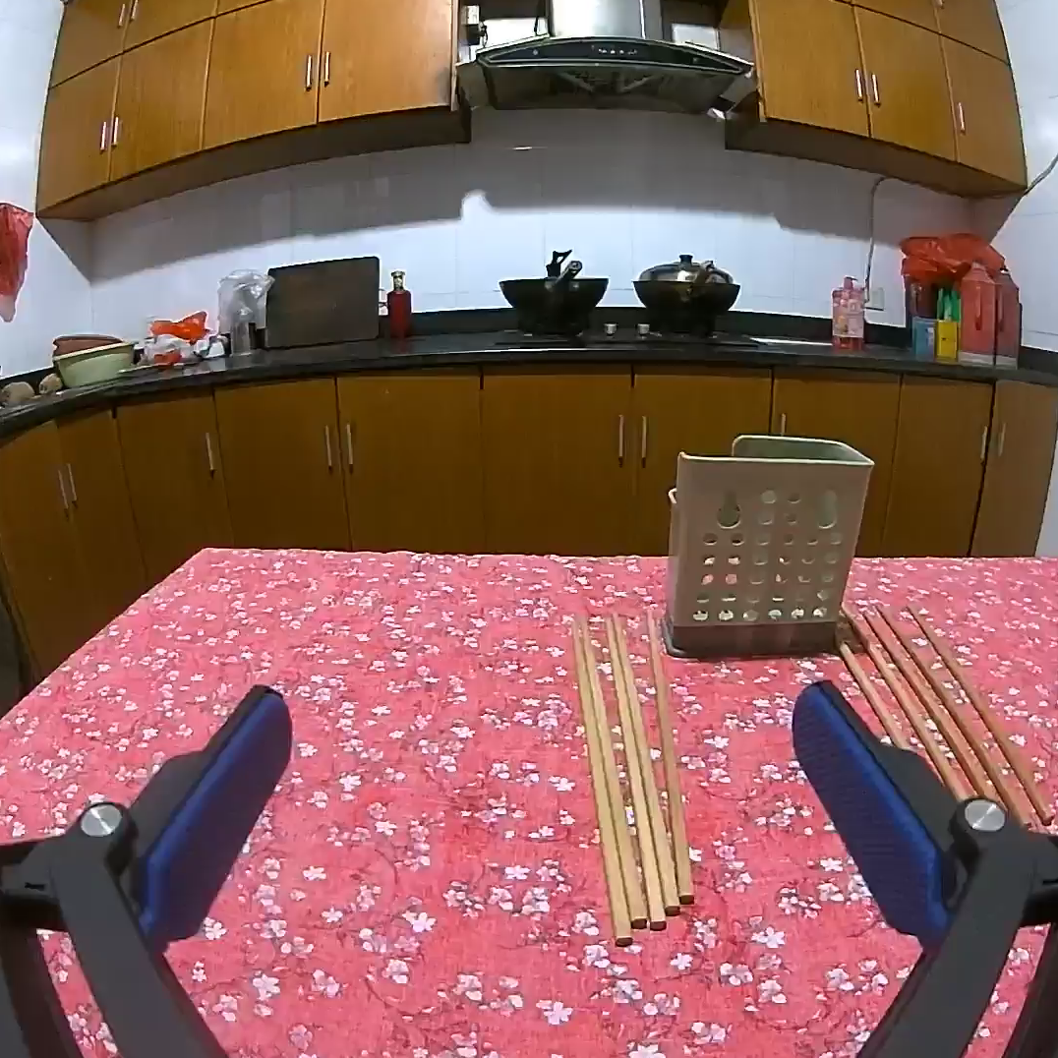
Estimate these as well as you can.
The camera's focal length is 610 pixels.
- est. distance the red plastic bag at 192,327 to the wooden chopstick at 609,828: 2253 millimetres
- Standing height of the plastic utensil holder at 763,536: 141 millimetres
